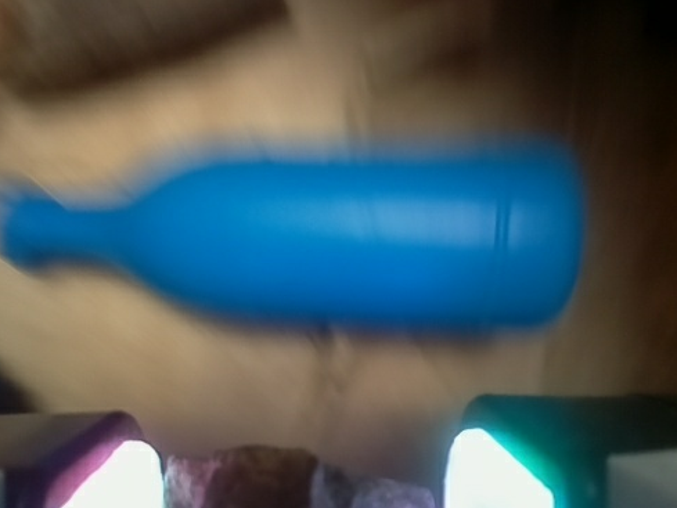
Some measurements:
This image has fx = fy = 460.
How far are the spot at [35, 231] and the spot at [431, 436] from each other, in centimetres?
10.3
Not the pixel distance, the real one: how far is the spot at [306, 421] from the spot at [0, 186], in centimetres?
9.4
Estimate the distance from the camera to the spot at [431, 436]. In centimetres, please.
11.3
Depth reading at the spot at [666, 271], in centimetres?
13.2
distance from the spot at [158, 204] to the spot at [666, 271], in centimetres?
13.6
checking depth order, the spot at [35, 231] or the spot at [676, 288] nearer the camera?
spot at [35, 231]
